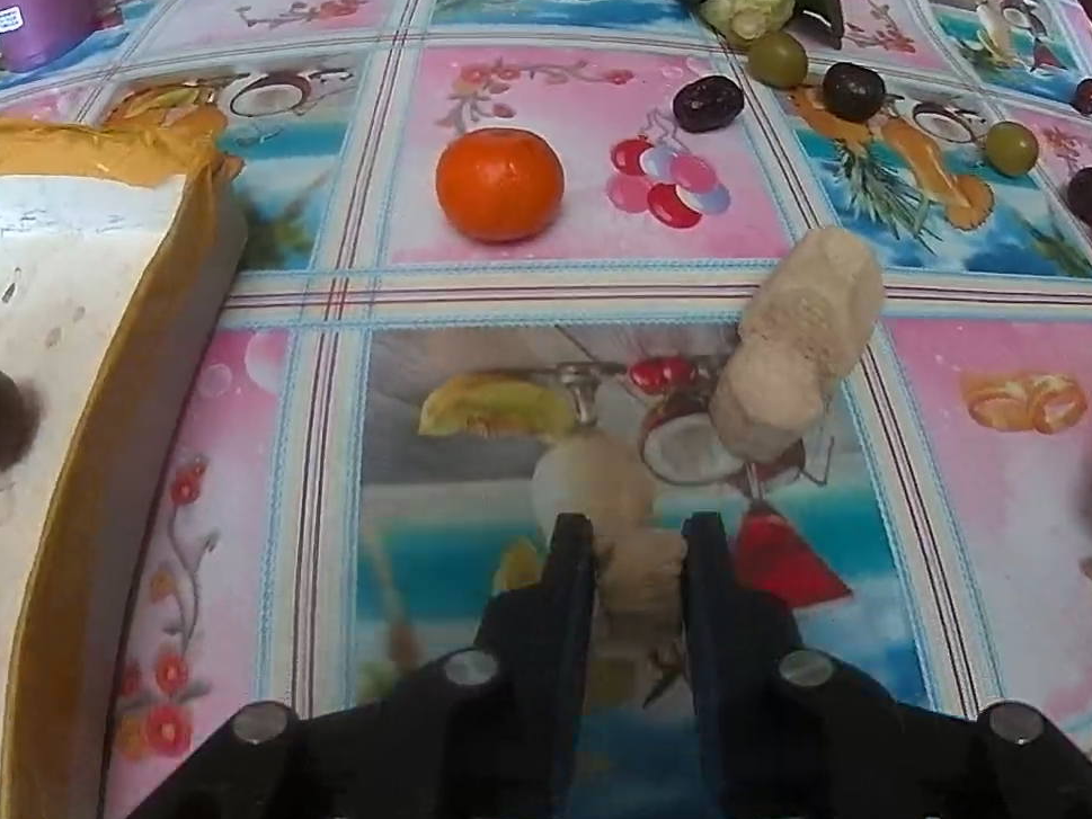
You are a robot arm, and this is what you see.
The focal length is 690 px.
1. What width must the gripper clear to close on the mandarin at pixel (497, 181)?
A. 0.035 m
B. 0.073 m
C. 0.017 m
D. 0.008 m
A
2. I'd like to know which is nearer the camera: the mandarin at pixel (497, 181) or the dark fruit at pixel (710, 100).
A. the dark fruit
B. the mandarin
B
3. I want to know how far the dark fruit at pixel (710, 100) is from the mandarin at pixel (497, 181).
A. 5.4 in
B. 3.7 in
B
